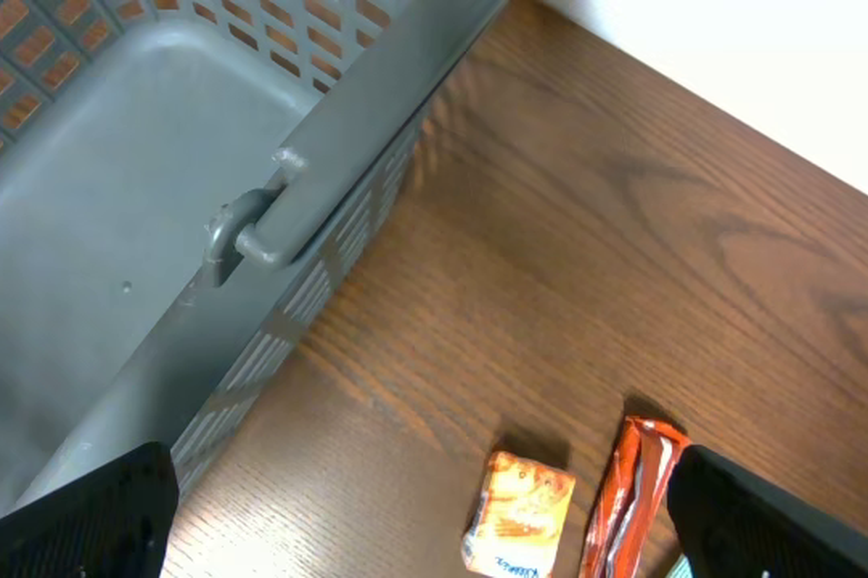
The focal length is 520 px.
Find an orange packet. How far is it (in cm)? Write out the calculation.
Position in the image: (513, 537)
Endpoints: (480, 509), (560, 534)
Size in the image = √((560 − 480)² + (534 − 509)²) = 84 px
Actual size ≈ 5.2 cm
Distance = focal length × actual size ÷ size in the image = 520 × 5.2 ÷ 84 = 32.2 cm
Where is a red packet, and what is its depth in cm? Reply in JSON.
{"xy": [651, 443], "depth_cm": 34.7}
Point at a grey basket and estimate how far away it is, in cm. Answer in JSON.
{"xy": [110, 118], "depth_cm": 34.0}
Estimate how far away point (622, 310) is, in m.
0.39
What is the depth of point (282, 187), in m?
0.15
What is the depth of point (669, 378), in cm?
37.8
